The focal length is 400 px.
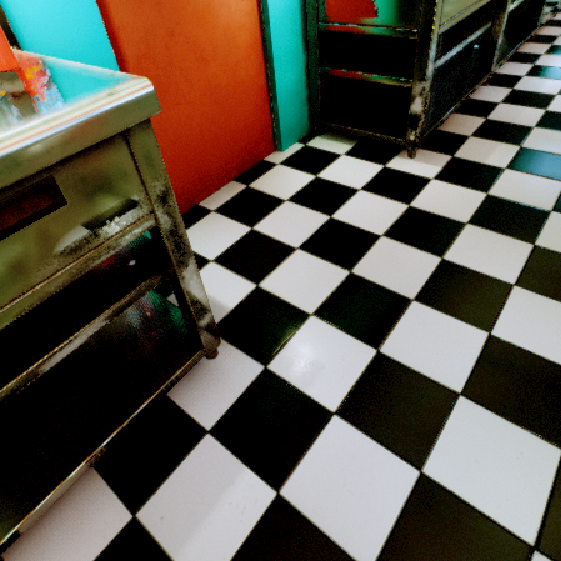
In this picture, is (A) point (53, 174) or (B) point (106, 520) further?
(B) point (106, 520)

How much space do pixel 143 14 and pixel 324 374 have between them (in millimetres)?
1833

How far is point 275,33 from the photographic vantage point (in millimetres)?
2405

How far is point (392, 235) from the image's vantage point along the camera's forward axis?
2.19 m

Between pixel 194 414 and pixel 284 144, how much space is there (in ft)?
6.84

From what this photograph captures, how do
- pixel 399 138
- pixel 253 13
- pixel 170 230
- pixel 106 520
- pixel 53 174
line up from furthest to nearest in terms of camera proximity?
pixel 399 138, pixel 253 13, pixel 106 520, pixel 170 230, pixel 53 174

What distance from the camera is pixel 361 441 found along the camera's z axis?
1450mm

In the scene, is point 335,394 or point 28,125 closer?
point 28,125

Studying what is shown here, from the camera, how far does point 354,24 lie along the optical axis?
236 centimetres

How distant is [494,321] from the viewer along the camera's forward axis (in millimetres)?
1741

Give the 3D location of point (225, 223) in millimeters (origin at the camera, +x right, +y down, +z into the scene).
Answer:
(-337, -358, 2408)

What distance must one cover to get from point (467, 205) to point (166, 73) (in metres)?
1.83

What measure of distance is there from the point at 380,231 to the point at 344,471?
128 centimetres

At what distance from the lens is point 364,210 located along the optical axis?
237cm

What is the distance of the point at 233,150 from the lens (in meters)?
2.63

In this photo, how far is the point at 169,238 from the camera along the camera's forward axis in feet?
4.04

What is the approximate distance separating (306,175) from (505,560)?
2176mm

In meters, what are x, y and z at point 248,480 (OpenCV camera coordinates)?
(-0.11, 0.66, 1.40)

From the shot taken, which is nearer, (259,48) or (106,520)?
(106,520)

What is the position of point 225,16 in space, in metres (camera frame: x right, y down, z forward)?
(-0.31, -1.49, 2.14)

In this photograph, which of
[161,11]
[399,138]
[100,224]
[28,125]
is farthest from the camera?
[399,138]

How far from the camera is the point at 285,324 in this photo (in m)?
1.84

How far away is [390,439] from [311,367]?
15.4 inches
